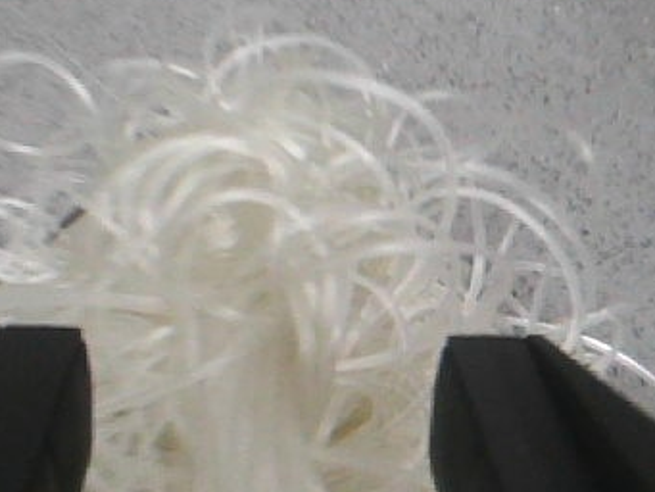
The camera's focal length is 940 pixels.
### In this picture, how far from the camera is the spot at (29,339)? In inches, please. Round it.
4 inches

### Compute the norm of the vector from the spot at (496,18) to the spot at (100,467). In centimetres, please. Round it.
23 centimetres

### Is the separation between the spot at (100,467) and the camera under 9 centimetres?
no

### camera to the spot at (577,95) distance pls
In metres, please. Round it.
0.33 metres

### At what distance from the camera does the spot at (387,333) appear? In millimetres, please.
197 millimetres

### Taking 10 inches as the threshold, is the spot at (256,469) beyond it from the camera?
no

